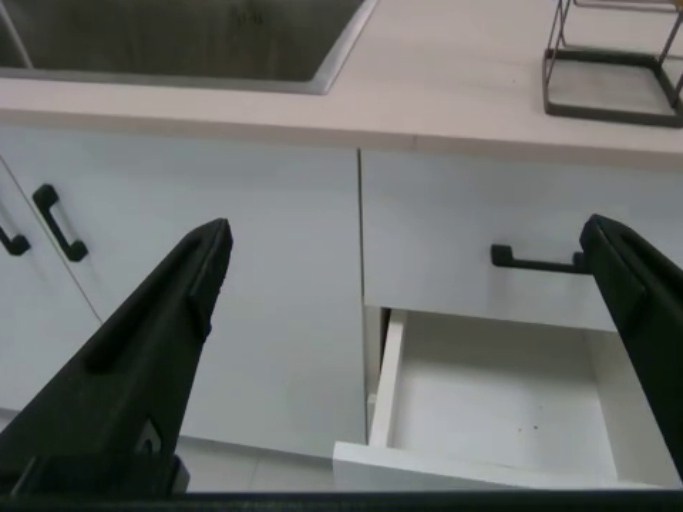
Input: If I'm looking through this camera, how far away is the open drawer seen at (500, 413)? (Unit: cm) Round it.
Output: The distance from the camera to the open drawer seen at (500, 413) is 63 cm.
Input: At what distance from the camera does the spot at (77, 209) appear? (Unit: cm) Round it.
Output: Along the camera's viewing axis, the spot at (77, 209) is 55 cm out.
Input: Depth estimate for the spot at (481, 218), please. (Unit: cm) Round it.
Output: From where the picture was taken, the spot at (481, 218) is about 45 cm away.
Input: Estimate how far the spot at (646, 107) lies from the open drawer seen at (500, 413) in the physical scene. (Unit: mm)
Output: The spot at (646, 107) lies at a distance from the open drawer seen at (500, 413) of about 427 mm.
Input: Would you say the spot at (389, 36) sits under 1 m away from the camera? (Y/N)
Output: Y
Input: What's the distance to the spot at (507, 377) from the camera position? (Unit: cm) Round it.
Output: The spot at (507, 377) is at a depth of 67 cm.
